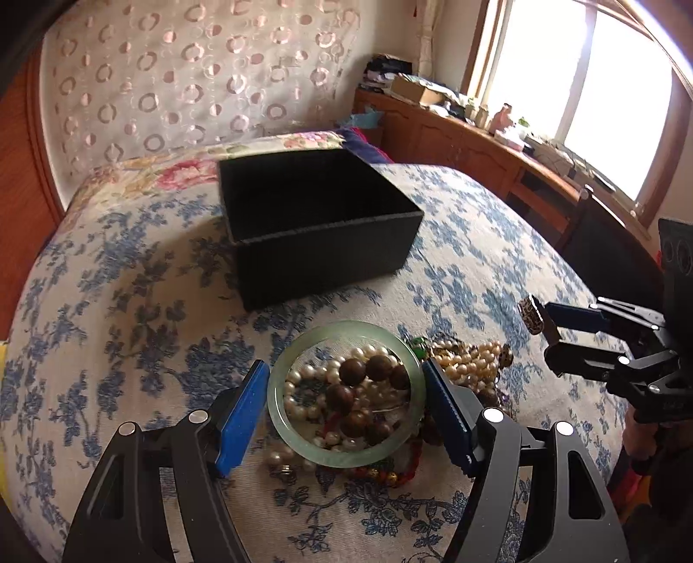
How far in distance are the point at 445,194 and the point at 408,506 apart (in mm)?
357

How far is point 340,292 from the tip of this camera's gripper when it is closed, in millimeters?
69

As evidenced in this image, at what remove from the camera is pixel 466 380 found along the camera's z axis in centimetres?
13.6

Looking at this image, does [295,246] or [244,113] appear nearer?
[295,246]

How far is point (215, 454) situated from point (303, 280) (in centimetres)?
12.0

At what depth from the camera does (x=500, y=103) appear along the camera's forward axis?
1279mm

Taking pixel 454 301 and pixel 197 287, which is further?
pixel 454 301

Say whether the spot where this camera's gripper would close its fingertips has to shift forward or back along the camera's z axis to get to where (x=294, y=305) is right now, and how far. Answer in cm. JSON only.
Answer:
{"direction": "forward", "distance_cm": 4.6}

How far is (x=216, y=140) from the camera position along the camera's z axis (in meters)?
1.551

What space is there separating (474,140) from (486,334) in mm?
1391

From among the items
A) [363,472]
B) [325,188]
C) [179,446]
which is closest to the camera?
[179,446]

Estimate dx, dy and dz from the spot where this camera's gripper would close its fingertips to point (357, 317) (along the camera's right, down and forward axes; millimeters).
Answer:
(7, -19, 47)

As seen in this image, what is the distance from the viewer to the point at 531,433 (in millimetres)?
65

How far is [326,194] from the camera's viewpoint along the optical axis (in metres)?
0.259

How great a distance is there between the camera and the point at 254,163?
0.670ft

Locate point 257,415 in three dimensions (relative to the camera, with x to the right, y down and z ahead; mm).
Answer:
(-36, 48, 95)

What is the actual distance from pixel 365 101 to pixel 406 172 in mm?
1897

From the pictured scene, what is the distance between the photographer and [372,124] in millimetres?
1592

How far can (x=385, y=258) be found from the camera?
0.189 m

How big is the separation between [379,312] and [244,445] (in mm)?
128

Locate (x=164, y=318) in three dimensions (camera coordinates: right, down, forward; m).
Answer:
(-0.124, 0.016, 0.151)

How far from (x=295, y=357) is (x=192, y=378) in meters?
0.068

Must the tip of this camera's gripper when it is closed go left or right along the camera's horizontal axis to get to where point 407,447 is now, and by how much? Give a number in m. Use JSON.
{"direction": "right", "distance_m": 0.033}

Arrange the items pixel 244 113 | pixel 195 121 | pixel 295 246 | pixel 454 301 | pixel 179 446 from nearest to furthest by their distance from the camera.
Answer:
pixel 179 446, pixel 295 246, pixel 454 301, pixel 195 121, pixel 244 113

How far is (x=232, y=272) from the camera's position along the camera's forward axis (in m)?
0.187

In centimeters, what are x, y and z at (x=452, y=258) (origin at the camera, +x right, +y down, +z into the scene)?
(10.1, -3.4, 23.8)

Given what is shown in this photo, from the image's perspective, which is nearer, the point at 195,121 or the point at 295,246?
the point at 295,246
